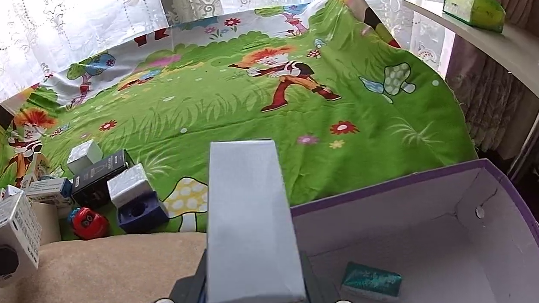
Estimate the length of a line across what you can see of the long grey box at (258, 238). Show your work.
Real span ≈ 3.4 cm
Endpoints: (206, 241), (295, 237)
Span in the image = sqrt((295 - 206)^2 + (241 - 237)^2) = 89 px
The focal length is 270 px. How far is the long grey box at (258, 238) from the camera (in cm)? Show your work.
Distance = focal length * real span / span in the image = 270 * 3.4 / 89 = 10.3 cm
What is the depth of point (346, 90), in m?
0.36
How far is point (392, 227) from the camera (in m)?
0.30
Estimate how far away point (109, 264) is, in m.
0.17
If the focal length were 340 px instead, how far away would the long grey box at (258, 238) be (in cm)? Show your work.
Distance = focal length * real span / span in the image = 340 * 3.4 / 89 = 13.0 cm
